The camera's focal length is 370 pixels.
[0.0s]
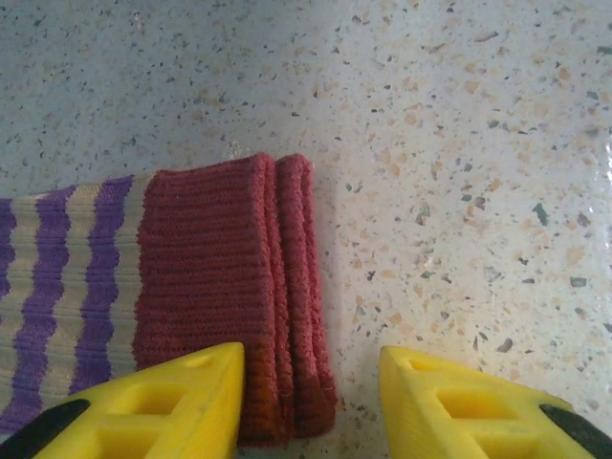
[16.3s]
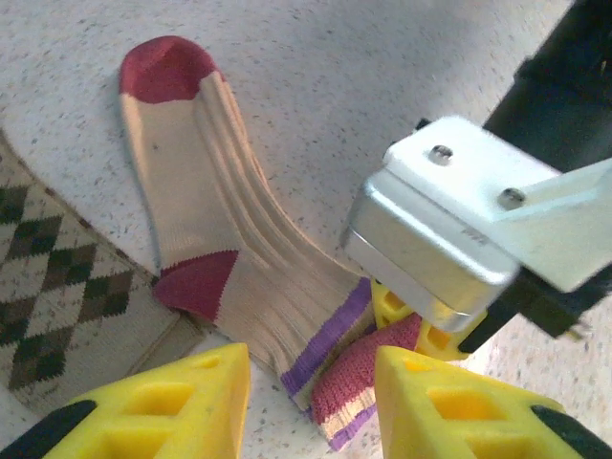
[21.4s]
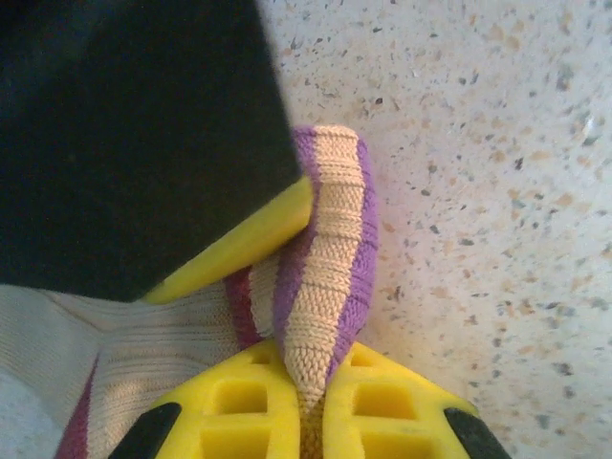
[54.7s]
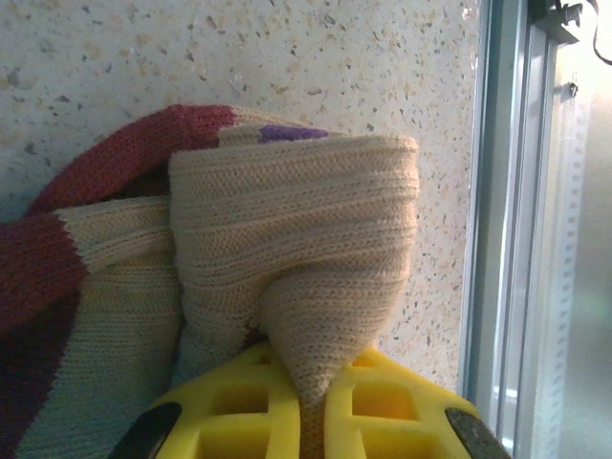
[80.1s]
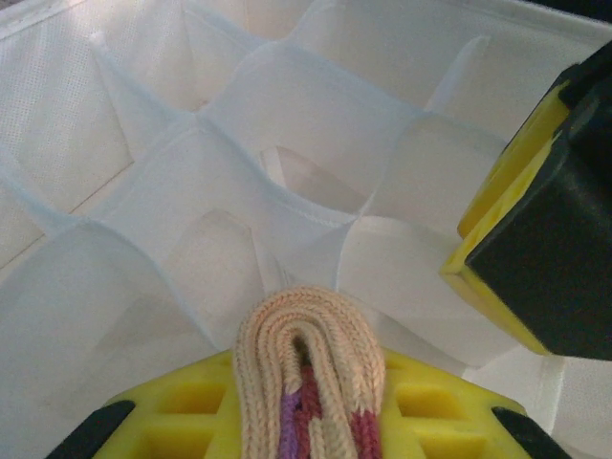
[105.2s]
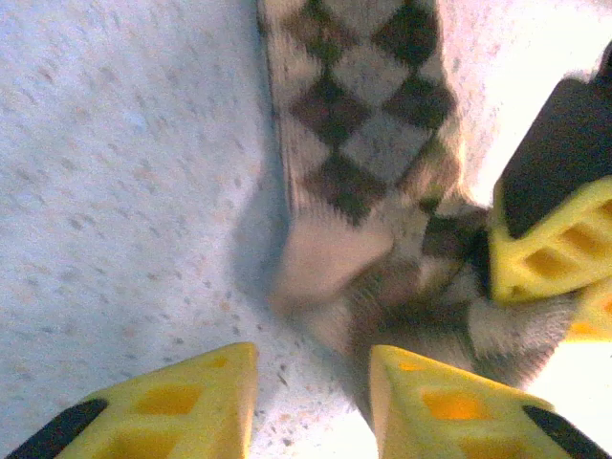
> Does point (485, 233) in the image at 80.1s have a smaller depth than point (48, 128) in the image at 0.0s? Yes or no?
yes
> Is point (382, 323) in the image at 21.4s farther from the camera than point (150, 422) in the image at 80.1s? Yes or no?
yes
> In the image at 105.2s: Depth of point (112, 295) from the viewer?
~4.8 inches
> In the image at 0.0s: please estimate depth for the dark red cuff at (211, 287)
~3.9 inches
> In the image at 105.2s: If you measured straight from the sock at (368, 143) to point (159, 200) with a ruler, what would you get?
~3.2 inches
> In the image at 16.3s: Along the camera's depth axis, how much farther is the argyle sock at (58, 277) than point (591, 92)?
~2.9 inches
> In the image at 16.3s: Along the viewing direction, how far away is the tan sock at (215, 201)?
~9.3 inches
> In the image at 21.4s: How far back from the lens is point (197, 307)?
~4.3 inches
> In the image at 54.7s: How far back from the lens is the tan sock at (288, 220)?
~3.0 inches
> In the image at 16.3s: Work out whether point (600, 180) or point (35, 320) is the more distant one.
point (35, 320)
